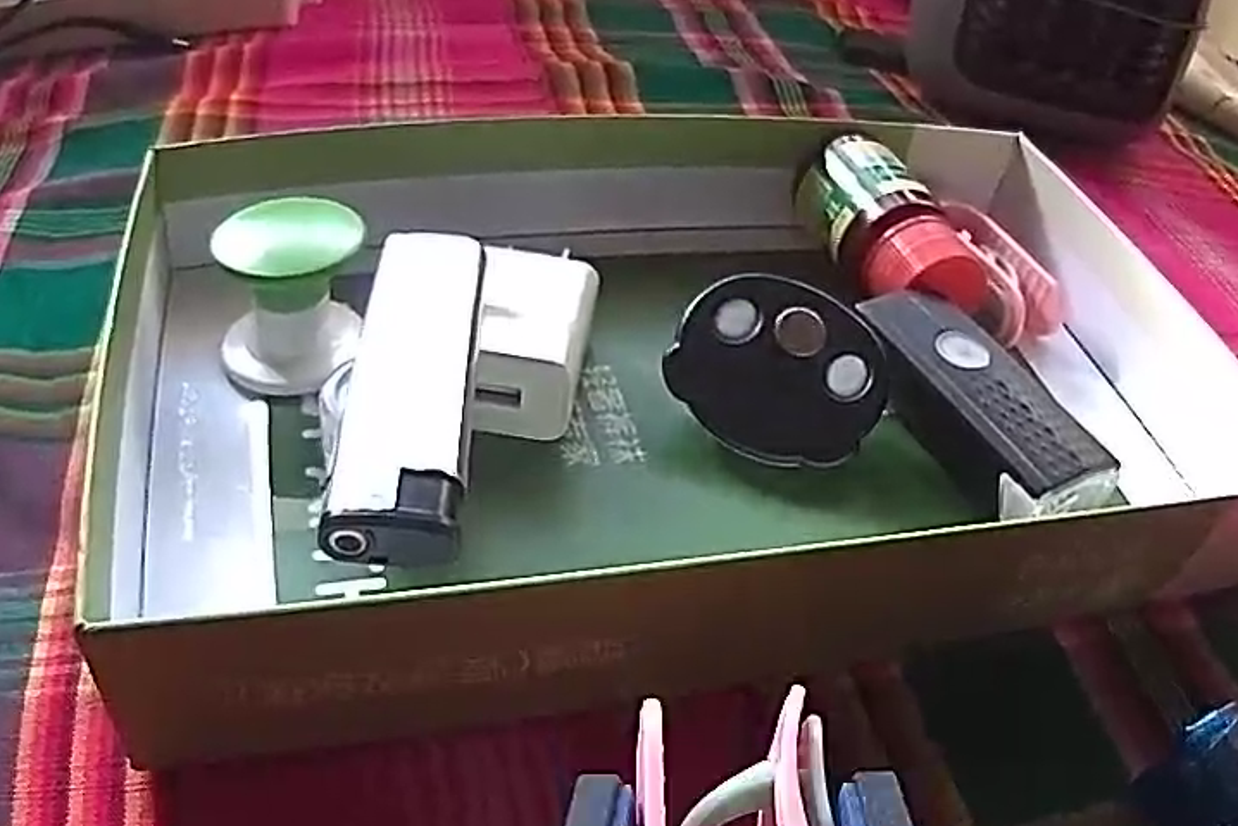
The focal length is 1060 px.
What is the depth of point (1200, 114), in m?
0.47
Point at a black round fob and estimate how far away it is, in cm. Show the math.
Location: (776, 362)
Edges: (676, 329), (882, 415)
Apparent size = sqrt((882 - 676)**2 + (415 - 329)**2) = 223 px
Physical size ~ 4.7 cm
Distance from the camera = focal length * physical size / apparent size = 1060 * 4.7 / 223 = 22.3 cm
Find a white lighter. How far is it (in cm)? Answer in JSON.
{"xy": [411, 397], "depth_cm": 17.5}
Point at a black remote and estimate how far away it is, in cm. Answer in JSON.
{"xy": [997, 406], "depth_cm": 21.9}
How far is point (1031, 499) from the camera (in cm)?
20.5
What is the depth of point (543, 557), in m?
0.19
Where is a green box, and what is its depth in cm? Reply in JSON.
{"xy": [557, 657], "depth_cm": 15.7}
